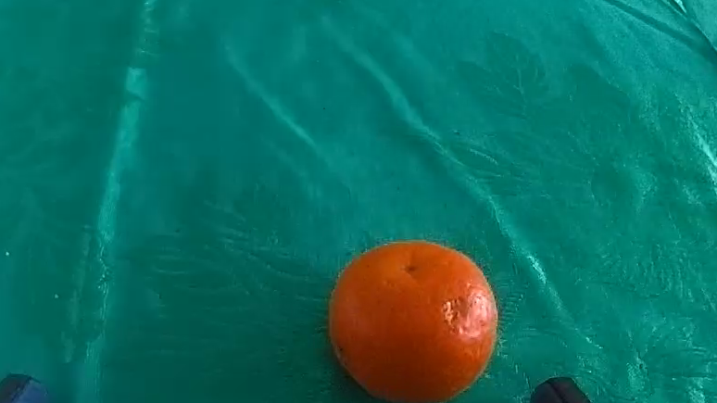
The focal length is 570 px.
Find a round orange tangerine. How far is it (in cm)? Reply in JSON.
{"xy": [412, 321], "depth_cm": 9.6}
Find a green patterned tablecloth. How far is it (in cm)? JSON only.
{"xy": [295, 52], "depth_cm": 17.9}
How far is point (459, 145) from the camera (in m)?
0.155
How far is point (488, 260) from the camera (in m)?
0.133
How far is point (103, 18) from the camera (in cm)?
19.4
